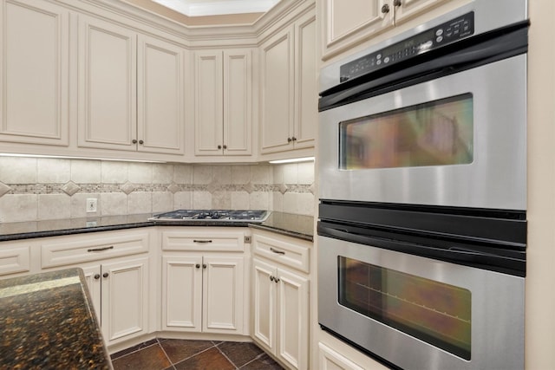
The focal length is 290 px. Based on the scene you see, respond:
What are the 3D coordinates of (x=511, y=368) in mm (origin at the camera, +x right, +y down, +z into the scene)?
(565, 444, 701)

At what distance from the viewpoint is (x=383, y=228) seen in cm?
98

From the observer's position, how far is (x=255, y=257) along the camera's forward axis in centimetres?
195

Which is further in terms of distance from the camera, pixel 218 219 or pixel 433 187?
pixel 218 219

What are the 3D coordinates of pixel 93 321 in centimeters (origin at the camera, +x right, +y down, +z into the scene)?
(-33, 25, 52)

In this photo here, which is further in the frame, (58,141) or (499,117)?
(58,141)

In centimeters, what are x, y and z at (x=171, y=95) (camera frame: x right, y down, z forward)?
(-84, -71, 229)

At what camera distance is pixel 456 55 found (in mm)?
782

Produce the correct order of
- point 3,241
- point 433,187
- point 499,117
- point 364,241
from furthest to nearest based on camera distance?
point 3,241 → point 364,241 → point 433,187 → point 499,117

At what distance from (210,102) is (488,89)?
2009 millimetres

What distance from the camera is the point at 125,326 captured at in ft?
6.28

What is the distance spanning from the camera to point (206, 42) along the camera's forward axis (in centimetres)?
234

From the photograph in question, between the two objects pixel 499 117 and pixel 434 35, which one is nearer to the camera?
pixel 499 117

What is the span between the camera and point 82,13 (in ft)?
6.34

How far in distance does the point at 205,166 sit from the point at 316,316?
72.7 inches

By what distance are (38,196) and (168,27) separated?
1567 mm

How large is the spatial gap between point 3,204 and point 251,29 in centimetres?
214

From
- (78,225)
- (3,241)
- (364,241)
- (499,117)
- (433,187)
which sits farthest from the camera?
(78,225)

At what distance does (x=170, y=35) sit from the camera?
2.27 m

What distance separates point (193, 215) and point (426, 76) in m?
1.96

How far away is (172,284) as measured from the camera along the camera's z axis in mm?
2041

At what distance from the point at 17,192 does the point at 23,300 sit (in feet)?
6.13

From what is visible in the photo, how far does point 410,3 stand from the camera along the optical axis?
3.01 ft
